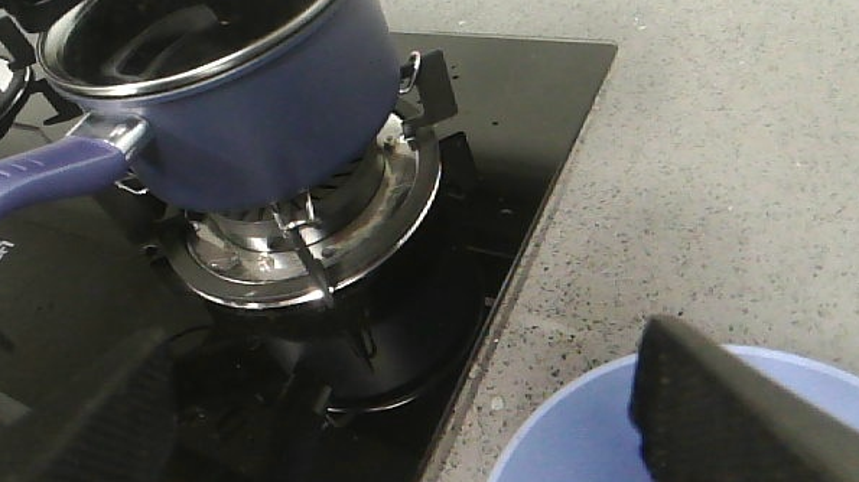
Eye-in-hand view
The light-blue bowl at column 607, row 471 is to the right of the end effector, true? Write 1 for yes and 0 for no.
1
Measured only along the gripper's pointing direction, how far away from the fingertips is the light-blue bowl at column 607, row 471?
0.099 meters.
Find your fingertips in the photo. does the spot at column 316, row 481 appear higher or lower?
Lower.
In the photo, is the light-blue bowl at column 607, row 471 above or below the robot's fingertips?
Below.
